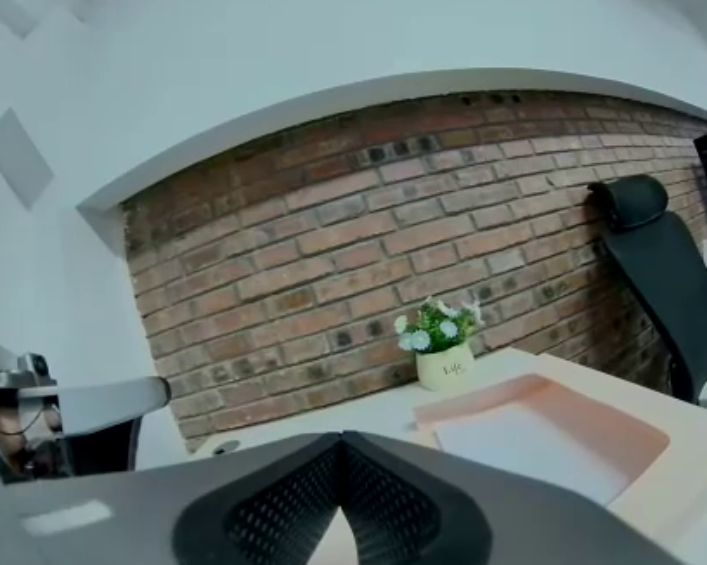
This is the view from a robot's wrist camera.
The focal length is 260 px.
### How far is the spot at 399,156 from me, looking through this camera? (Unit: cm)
63.4 cm

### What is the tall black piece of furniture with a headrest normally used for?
Sitting on

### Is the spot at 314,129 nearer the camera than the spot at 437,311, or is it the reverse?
the spot at 437,311

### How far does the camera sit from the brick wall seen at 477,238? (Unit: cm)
62.5 cm

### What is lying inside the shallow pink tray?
A flat white sheet or panel is lying in the pink tray.

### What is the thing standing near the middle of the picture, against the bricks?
It is a pale pot of flowers with green leaves.

